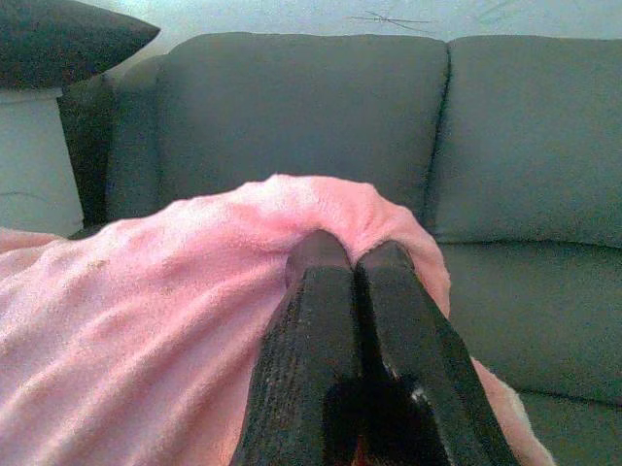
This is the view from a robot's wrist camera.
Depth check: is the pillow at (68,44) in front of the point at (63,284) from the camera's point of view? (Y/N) N
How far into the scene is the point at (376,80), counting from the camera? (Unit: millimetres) Its depth is about 668 millimetres.
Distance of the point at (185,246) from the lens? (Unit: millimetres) It's about 106 millimetres away.
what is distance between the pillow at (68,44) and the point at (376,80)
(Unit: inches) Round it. ~19 inches
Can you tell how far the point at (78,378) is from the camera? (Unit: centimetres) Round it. It's about 9 centimetres away.
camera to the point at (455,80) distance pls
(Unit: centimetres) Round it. 67 centimetres or so.
